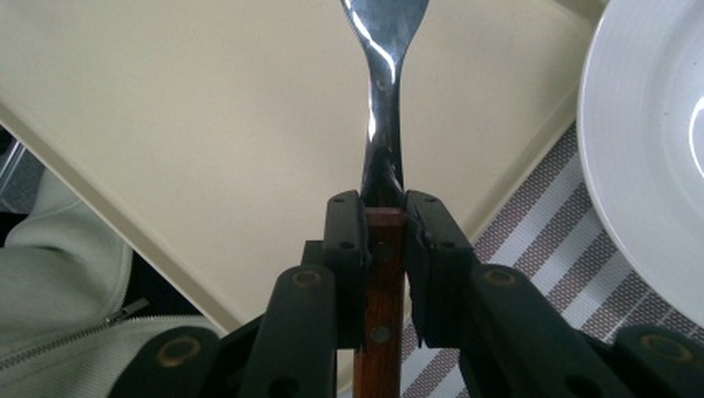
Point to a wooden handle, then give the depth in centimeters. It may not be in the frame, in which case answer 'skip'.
column 382, row 241, 9 cm
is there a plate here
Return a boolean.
true
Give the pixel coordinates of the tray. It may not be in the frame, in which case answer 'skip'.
column 191, row 106
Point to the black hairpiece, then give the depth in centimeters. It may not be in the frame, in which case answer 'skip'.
skip
